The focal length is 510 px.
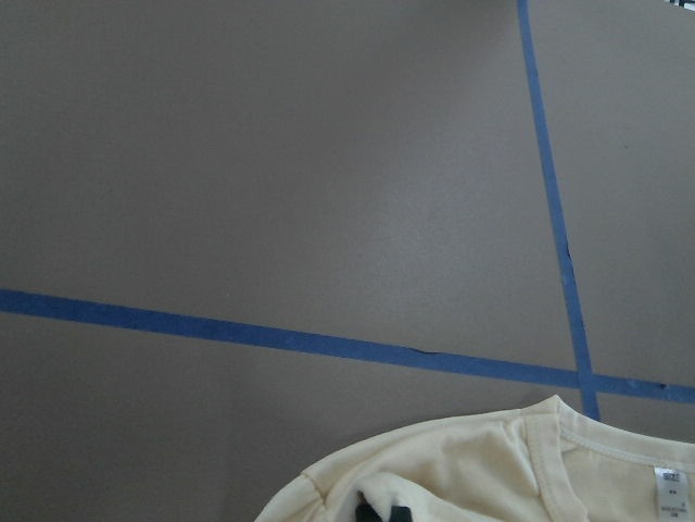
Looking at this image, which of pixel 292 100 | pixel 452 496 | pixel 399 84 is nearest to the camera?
pixel 452 496

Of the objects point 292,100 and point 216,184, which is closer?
point 216,184

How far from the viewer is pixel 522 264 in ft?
0.999

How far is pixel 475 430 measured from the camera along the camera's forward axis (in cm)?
24.0

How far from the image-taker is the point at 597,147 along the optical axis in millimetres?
372

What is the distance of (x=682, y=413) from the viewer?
287mm

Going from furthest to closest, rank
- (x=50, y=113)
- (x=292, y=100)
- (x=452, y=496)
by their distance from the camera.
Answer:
(x=292, y=100) > (x=50, y=113) > (x=452, y=496)

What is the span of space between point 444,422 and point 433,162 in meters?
0.162

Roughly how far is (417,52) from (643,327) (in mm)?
239

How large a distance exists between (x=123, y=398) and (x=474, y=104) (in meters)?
0.288

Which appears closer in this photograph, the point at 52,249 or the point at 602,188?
the point at 52,249

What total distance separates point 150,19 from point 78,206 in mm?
141

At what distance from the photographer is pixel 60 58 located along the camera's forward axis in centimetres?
28.3

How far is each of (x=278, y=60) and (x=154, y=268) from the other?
16.4 centimetres

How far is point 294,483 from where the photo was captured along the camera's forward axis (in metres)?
0.214

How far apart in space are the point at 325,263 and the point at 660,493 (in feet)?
0.688

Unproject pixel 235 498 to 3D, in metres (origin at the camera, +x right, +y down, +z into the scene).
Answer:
(-0.047, 0.097, 0.209)

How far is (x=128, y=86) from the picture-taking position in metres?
0.286

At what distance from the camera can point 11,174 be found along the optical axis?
245mm

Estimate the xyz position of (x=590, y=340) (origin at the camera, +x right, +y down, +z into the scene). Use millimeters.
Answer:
(140, 45, 293)

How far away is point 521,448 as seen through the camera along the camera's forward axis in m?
0.244

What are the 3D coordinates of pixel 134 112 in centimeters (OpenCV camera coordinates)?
(-11.8, -8.4, 28.0)

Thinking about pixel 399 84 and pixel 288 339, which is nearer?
pixel 288 339
